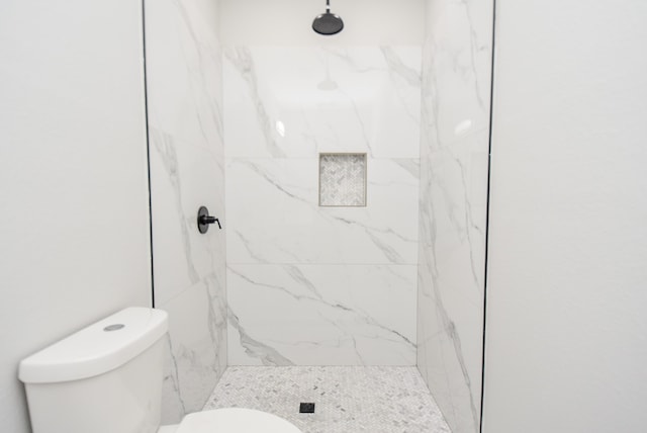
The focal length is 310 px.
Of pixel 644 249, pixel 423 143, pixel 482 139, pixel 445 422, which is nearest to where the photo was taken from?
pixel 644 249

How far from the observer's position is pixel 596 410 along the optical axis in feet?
2.23

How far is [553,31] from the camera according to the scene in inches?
31.8

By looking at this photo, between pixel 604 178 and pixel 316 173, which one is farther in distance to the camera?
pixel 316 173

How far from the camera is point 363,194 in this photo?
1969 millimetres

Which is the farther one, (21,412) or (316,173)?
(316,173)

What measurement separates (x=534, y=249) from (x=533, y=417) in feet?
1.58

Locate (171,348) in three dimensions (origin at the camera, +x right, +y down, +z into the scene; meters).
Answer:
(-0.63, 0.55, 1.27)

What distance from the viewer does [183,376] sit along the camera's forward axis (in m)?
1.38

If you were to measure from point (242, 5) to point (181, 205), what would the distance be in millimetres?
1353

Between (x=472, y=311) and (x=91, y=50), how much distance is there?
1.55 m

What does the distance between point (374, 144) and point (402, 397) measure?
148 cm

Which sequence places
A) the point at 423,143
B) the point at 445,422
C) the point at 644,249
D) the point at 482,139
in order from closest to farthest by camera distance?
the point at 644,249, the point at 482,139, the point at 445,422, the point at 423,143

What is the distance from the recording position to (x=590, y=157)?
692 mm

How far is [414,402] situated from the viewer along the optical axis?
65.6 inches

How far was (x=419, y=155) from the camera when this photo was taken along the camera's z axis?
1.92 m

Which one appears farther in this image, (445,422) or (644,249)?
(445,422)

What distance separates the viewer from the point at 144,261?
1105 mm

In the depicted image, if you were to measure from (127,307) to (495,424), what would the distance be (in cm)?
133

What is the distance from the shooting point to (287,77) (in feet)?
6.21

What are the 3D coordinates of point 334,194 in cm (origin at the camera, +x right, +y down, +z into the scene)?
(7, -14, 199)

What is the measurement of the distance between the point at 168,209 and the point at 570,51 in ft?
4.56

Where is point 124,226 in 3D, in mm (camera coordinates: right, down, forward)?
(-646, 31, 996)
